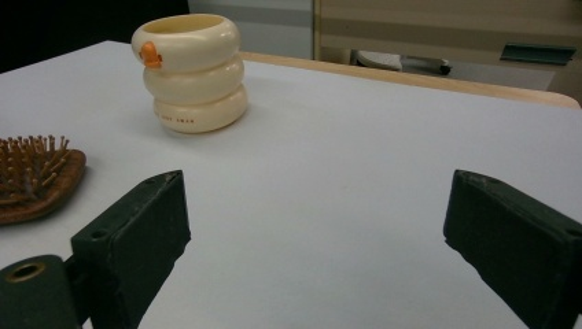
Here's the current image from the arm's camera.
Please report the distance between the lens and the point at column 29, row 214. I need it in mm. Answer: 210 millimeters.
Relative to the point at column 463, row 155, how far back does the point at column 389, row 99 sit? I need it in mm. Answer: 95 millimeters.
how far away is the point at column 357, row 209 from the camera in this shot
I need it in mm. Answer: 218 millimeters.
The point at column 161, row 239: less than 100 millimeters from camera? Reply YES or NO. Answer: YES.
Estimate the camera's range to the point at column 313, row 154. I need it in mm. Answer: 275 millimeters.
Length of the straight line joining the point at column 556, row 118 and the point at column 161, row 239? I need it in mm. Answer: 388 millimeters.
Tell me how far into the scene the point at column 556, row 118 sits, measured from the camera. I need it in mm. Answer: 305 millimeters.
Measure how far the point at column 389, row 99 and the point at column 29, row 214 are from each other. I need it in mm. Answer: 356 millimeters.
